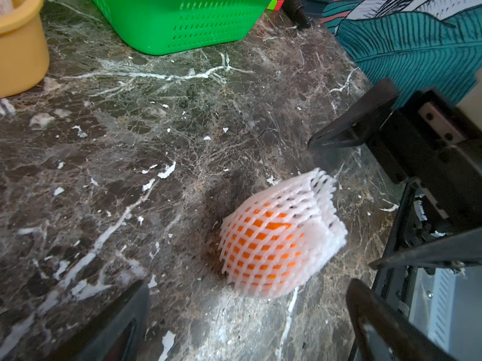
[request] Would the test x < width / 2 evaluate to true for the yellow tub located at (20, 62)?
[reply] Yes
[request] Turning the photo upside down by spinning it 180 degrees, on which side would the green basket located at (161, 26) appear, right or left?
[reply] Right
[request] Assuming grippers parked at each side edge of the image and the closer one picks things up, will the right gripper pick up the yellow tub located at (20, 62)?
[reply] No
